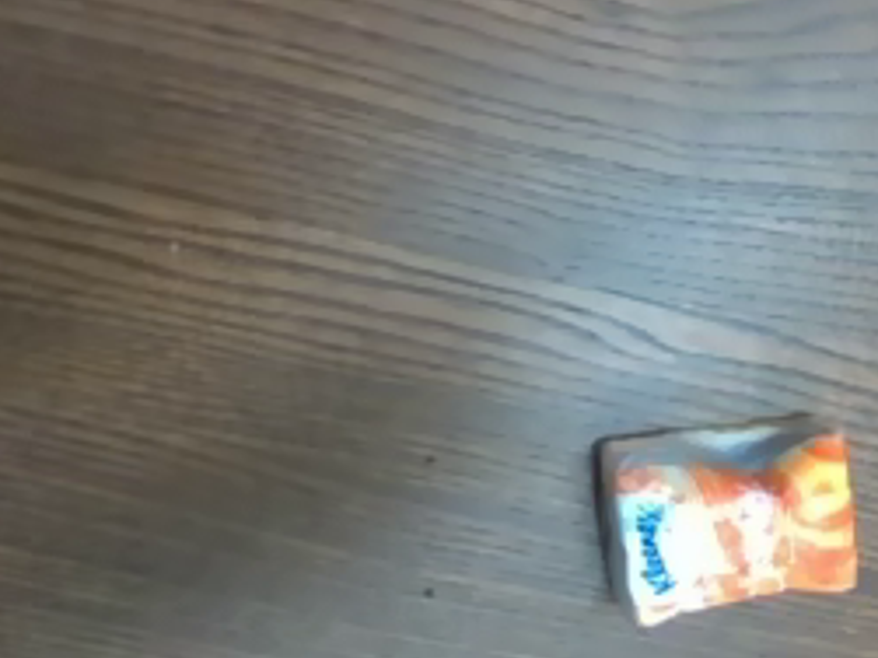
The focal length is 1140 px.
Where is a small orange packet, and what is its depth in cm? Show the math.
Position in the image: (736, 516)
Edges: (716, 429), (738, 599)
Span in the image = √((738 − 716)² + (599 − 429)²) = 171 px
Physical span ≈ 5.6 cm
Distance from the camera = focal length × physical span ÷ span in the image = 1140 × 5.6 ÷ 171 = 37.3 cm
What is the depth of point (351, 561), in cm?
35.8
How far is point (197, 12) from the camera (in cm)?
33.1
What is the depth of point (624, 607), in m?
0.37
